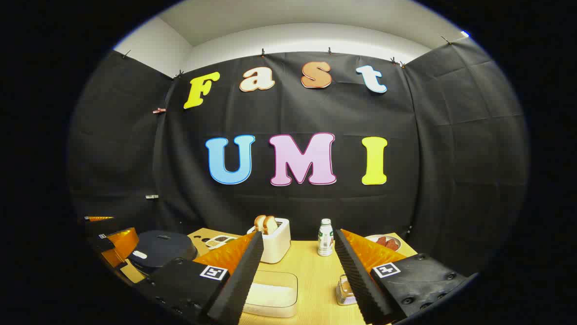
Prompt: Would you say the point at (290, 62) sits under 60 centimetres away from the camera? (Y/N)
Response: N

Prompt: I need to know if the point at (421, 190) is closer than 40 centimetres to the camera. (Y/N)
Response: N

Prompt: the depth at the point at (408, 82)?
Response: about 84.0 centimetres

